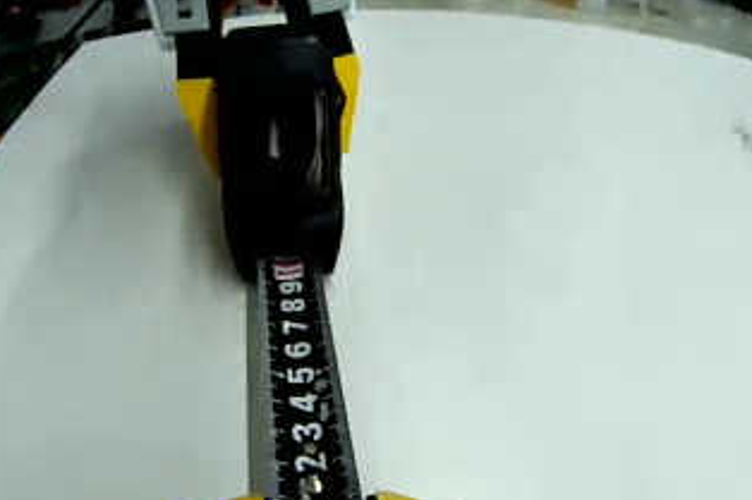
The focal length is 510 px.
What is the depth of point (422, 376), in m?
0.159
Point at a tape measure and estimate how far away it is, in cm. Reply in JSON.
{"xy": [310, 479], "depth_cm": 12.0}
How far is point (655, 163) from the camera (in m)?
0.258
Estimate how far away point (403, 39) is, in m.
0.413
